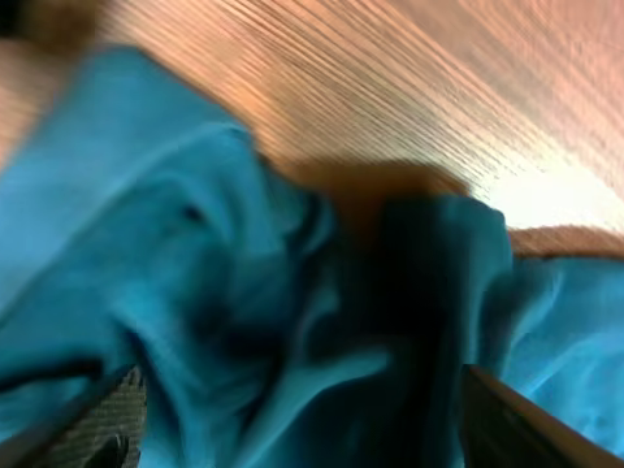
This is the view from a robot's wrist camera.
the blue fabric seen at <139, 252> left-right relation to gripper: Left.
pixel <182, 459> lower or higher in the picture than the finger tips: Lower.
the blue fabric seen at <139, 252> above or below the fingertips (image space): Above.
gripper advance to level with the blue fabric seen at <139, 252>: 0.07 m.
